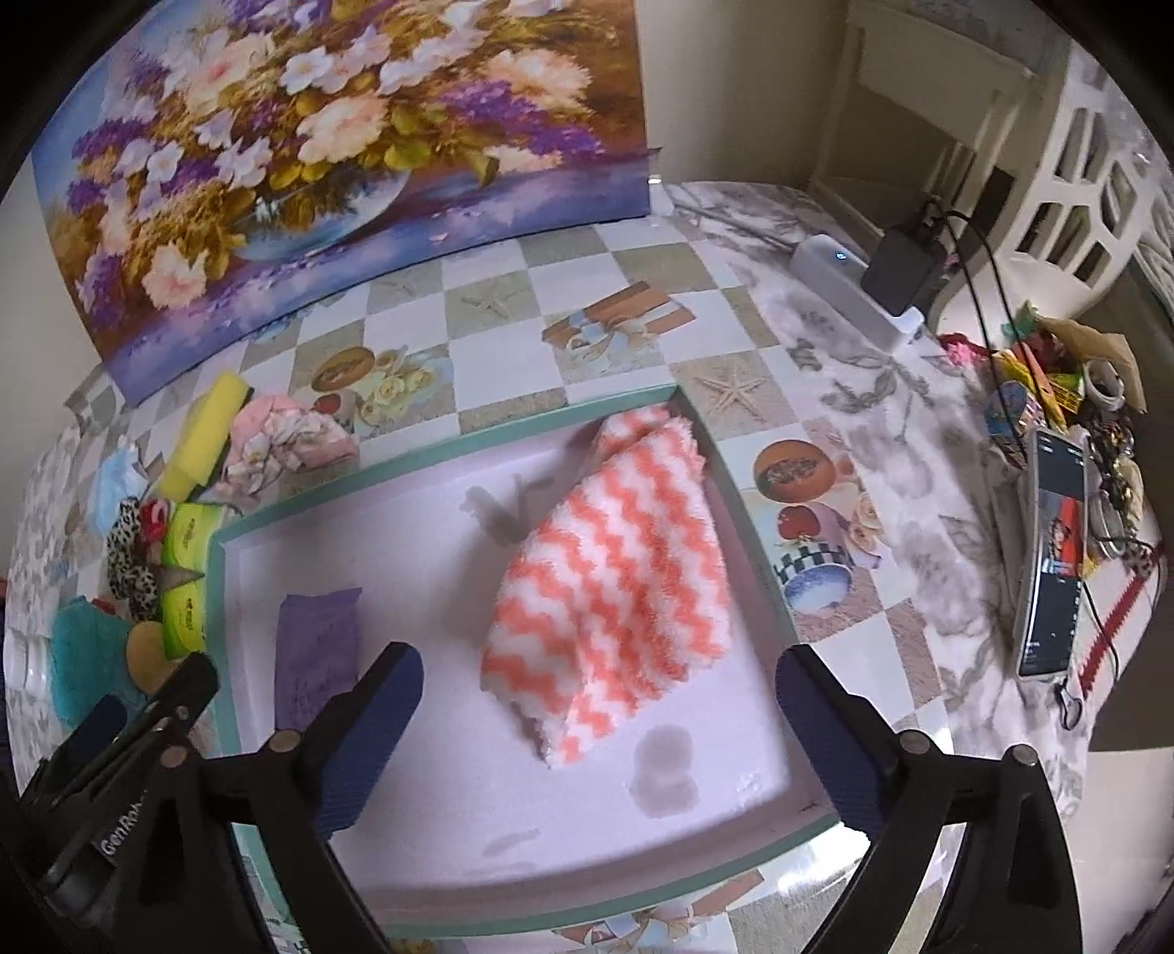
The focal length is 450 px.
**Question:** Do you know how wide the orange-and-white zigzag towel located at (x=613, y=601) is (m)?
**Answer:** 0.091 m

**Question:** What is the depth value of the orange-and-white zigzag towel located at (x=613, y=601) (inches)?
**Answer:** 7.2 in

